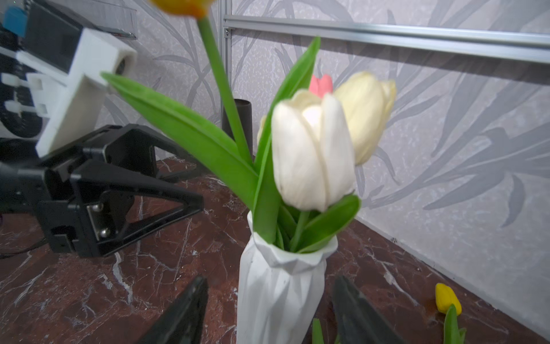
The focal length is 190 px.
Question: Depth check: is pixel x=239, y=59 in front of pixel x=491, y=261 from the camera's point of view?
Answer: No

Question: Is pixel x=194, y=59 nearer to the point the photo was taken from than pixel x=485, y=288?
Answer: No

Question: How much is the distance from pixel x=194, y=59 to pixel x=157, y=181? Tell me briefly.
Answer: It comes to 66.8 cm.

